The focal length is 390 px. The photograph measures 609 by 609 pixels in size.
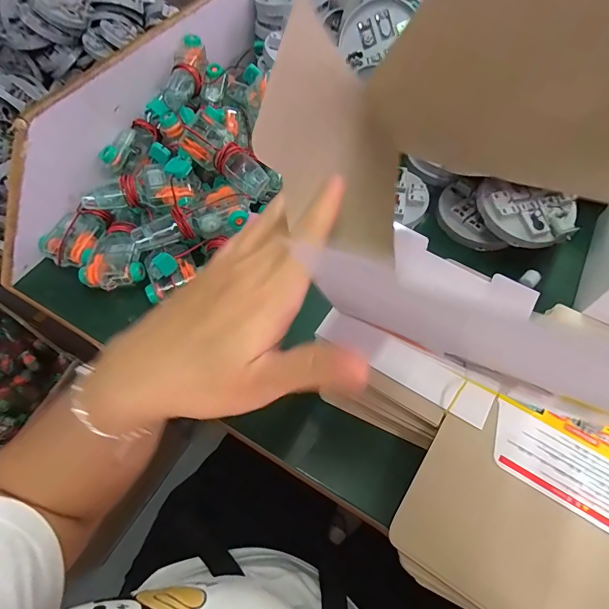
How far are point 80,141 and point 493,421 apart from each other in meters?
0.514

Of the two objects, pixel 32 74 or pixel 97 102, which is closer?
pixel 97 102

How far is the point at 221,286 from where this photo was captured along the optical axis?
0.202 meters

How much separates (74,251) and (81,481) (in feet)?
0.933

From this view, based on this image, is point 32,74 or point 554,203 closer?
point 554,203

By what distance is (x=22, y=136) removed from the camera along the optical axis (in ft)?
1.270

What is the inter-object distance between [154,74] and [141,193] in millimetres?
162

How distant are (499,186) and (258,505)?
1.537 ft

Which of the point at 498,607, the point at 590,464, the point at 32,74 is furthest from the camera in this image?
the point at 32,74

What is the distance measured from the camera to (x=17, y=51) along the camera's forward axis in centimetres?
85.1

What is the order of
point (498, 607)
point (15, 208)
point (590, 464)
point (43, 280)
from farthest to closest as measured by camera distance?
1. point (43, 280)
2. point (15, 208)
3. point (590, 464)
4. point (498, 607)

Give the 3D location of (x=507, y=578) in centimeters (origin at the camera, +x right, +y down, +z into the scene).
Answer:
(15.5, 20.9, 30.0)

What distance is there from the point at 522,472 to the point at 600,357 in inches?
7.71

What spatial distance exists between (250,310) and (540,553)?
0.298m

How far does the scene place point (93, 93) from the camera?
429 mm

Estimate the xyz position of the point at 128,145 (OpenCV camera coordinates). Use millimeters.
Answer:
(-209, -189, 466)

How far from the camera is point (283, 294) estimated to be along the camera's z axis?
198 mm

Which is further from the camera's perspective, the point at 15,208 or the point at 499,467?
the point at 15,208

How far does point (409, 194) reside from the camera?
48.5 centimetres

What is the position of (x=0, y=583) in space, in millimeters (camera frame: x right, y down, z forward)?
(-155, 143, 201)

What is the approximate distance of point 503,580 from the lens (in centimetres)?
30.0

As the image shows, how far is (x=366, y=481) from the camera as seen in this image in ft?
1.133

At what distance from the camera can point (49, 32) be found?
2.682ft
